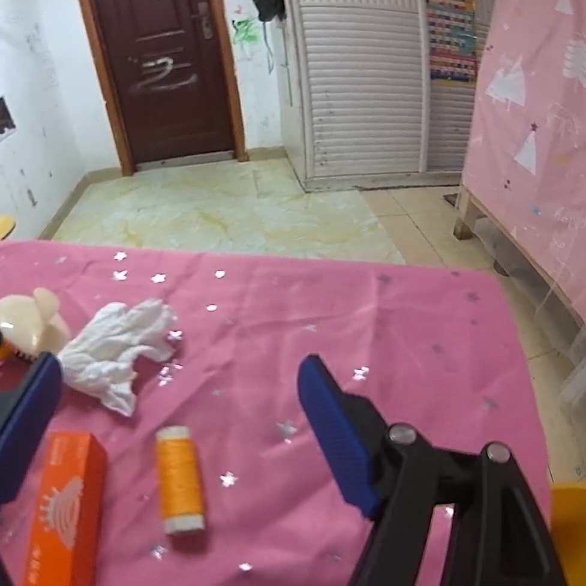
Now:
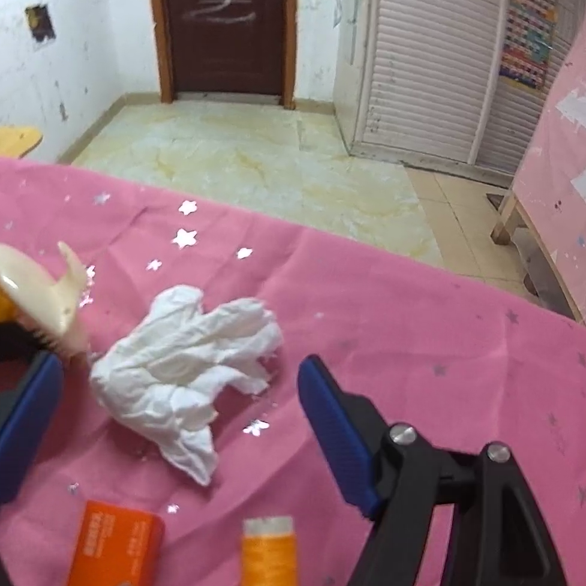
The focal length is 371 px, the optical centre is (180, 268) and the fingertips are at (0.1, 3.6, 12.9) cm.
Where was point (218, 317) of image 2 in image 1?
[132, 315]
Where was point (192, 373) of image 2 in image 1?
[118, 352]
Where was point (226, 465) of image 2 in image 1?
[145, 406]
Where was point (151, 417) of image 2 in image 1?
[90, 379]
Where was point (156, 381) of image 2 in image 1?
[94, 360]
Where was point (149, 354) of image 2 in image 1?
[88, 344]
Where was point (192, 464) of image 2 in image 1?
[120, 405]
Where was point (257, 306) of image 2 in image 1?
[156, 303]
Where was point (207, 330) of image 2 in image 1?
[124, 324]
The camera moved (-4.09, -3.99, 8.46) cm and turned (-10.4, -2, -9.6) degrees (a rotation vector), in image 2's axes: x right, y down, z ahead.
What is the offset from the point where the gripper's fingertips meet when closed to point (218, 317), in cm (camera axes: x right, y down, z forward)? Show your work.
Match in image 1: (132, 315)
Lens distortion: small
With the camera's turn undone = (132, 315) rotated by (10.4, 2, 9.6) degrees = (144, 240)
Shift in y = 240 - 317 = -77 px
Pixels from centre = 240 - 268 = -28 px
Depth = (focal length * move down - pixels from centre * move ahead) / shift = (371 * (-3.99) - (-28) * 8.46) / (-77) = (-1480.29 - (-236.88)) / (-77) = -1243.41 / (-77) = 16.1 cm
Right of the camera = (x - centre x) * depth / focal length = (218 - 180) * 16.1 / 371 = 1.6 cm
Down from the camera = (y - centre y) * depth / focal length = (317 - 268) * 16.1 / 371 = 2.1 cm
From the fingertips = (right, down, depth) - fingertips = (1.6, 2.1, 16.1) - (0.1, 3.6, 12.9) = (1.5, -1.5, 3.2) cm
If I closed now, would that point be between the fingertips? no
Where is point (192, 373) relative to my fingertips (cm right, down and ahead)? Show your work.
Match in image 1: (118, 352)
Lens distortion: small
With the camera's turn undone = (118, 352) rotated by (10.4, 2, 9.6) degrees = (125, 273)
Shift in y = 273 - 373 = -100 px
Pixels from centre = 273 - 268 = 5 px
Depth = (focal length * move down - pixels from centre * move ahead) / shift = (371 * (-3.99) - 5 * 8.46) / (-100) = (-1480.29 - 42.3) / (-100) = -1522.59 / (-100) = 15.2 cm
Right of the camera = (x - centre x) * depth / focal length = (192 - 180) * 15.2 / 371 = 0.5 cm
Down from the camera = (y - centre y) * depth / focal length = (373 - 268) * 15.2 / 371 = 4.3 cm
From the fingertips = (right, down, depth) - fingertips = (0.5, 4.3, 15.2) - (0.1, 3.6, 12.9) = (0.4, 0.7, 2.3) cm
If I closed now, would that point be between the fingertips? no
